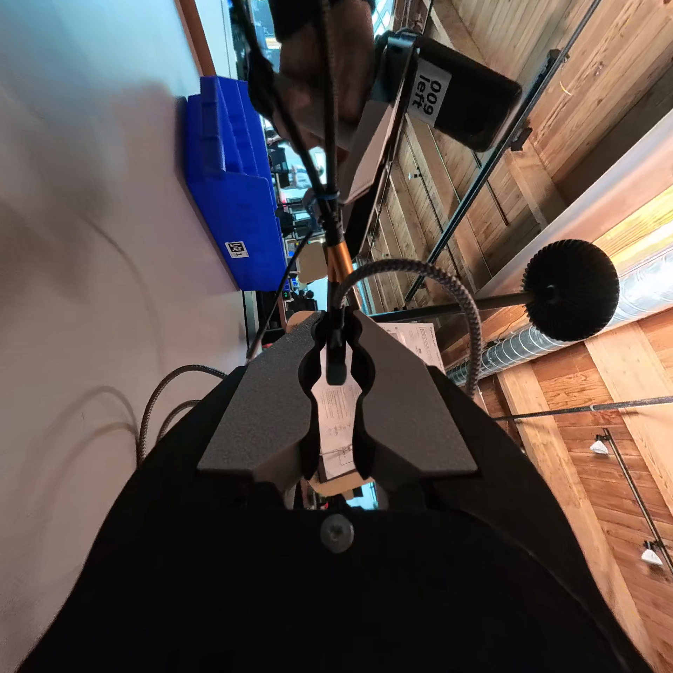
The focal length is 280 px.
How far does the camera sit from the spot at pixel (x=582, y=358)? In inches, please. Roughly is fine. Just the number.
108

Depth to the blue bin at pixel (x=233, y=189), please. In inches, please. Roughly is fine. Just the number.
15

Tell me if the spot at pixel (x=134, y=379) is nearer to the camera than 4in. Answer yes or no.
no

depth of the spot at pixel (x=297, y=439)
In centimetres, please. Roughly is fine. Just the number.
7

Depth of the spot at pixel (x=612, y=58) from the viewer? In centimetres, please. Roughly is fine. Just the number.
214

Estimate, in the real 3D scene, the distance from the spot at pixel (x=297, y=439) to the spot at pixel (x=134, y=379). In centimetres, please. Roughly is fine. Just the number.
18

